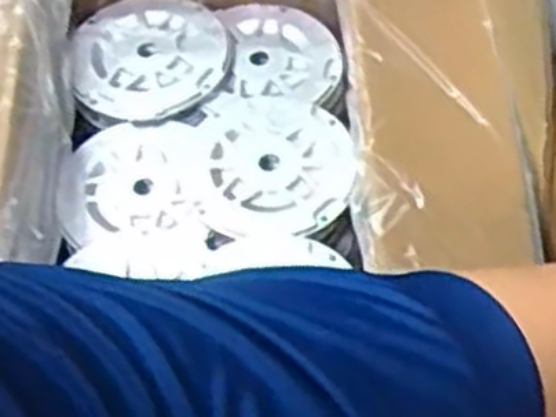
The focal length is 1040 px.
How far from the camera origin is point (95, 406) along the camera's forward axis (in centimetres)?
24.3

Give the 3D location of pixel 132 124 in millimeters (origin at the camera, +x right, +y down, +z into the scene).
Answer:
(-116, -67, 858)

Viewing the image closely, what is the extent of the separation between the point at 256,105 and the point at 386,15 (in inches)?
5.18

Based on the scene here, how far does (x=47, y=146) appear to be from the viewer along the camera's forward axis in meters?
0.804

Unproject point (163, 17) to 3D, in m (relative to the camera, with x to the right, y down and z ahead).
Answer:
(-0.097, -0.162, 0.904)

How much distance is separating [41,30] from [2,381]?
602 mm

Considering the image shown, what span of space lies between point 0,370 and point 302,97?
25.34 inches

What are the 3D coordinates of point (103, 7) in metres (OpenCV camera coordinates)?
(-0.147, -0.170, 0.910)

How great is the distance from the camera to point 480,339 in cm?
30.0

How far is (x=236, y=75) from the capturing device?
2.883ft

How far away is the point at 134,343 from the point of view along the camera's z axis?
257 mm

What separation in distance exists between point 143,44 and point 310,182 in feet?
0.624

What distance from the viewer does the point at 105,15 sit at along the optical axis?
2.991 feet

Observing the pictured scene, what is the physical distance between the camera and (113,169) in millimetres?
832

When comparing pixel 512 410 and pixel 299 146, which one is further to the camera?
pixel 299 146

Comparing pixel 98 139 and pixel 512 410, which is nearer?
pixel 512 410

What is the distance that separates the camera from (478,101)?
2.779 feet

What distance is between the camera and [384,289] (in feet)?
1.005

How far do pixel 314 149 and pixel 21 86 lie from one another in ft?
0.729

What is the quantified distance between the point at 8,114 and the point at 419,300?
1.707 ft
